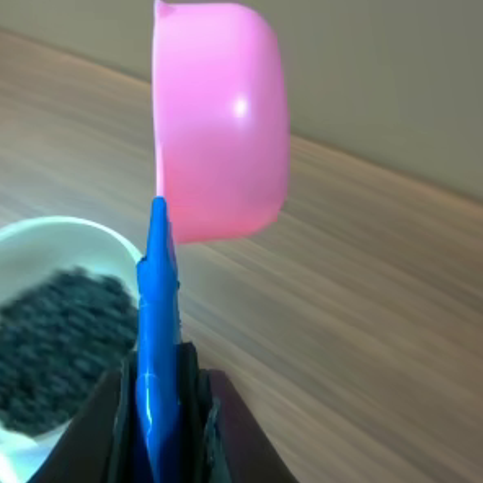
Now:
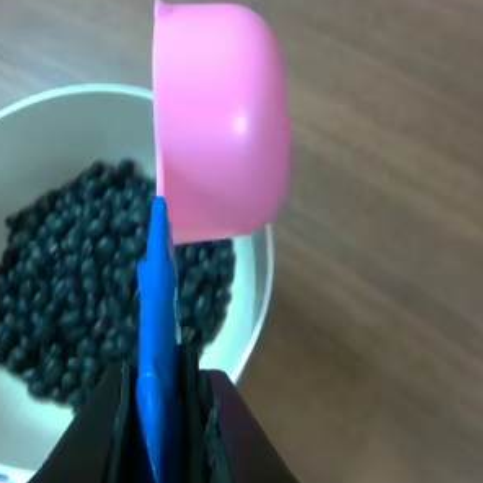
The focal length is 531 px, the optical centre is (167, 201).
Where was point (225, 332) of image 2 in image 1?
hidden
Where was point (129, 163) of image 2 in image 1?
[79, 269]
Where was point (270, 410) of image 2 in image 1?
hidden
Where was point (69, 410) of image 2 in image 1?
[27, 438]
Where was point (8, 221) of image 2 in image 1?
out of view
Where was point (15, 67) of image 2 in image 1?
[13, 210]
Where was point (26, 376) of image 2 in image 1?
out of view
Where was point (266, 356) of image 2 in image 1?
hidden
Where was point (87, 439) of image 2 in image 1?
on the gripper
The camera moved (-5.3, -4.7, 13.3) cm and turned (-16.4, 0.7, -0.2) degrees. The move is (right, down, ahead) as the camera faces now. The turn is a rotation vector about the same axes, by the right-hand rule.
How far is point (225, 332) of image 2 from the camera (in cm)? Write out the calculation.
Match in image 1: hidden, so can't triangulate
Depth by eye ≈ 24.9 cm
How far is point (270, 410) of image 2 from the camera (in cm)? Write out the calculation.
Match in image 1: hidden, so can't triangulate
Depth by eye ≈ 27.6 cm
